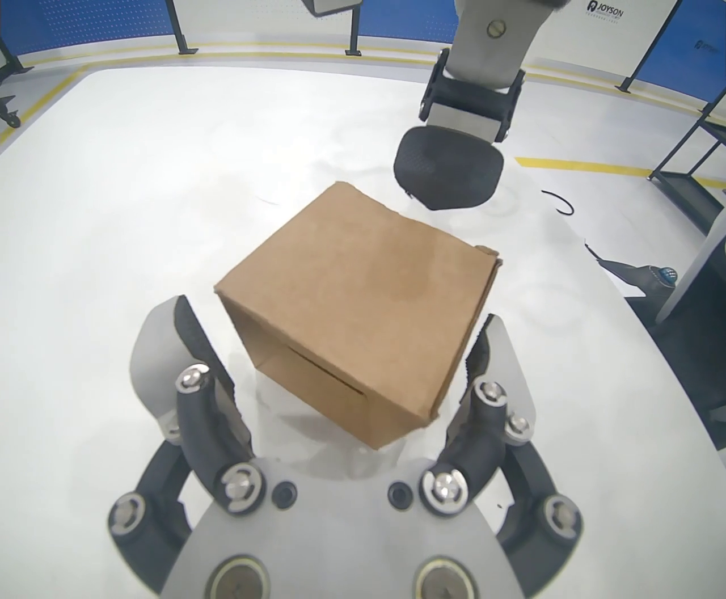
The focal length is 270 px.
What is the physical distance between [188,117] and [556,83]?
3.617 metres

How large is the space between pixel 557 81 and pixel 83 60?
4.360 metres

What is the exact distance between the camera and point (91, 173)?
23.9cm

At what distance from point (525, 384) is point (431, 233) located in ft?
0.220

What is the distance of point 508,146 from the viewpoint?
1.581 meters

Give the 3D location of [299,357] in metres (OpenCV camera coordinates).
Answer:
(-0.017, 0.019, 0.095)

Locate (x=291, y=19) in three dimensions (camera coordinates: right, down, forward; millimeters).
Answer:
(-456, -2325, 2059)

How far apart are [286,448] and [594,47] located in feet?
14.858

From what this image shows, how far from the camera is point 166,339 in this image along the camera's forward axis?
0.270 ft

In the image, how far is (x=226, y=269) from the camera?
193mm

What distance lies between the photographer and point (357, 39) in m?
2.213

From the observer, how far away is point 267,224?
0.223 metres

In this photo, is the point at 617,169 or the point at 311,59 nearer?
the point at 617,169

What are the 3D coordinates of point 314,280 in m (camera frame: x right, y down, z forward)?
(-0.011, -0.008, 0.096)

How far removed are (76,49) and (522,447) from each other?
12.170 ft

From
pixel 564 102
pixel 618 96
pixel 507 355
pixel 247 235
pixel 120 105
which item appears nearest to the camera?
pixel 507 355

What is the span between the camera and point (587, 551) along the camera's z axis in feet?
0.389

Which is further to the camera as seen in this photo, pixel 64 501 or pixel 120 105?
pixel 120 105

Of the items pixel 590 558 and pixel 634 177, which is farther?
pixel 634 177

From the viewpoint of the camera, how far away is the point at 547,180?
1410mm

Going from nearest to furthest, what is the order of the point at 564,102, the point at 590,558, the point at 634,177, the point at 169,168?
the point at 590,558 < the point at 169,168 < the point at 634,177 < the point at 564,102

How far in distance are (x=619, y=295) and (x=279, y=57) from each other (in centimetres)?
291.3

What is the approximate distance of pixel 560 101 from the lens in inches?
83.64
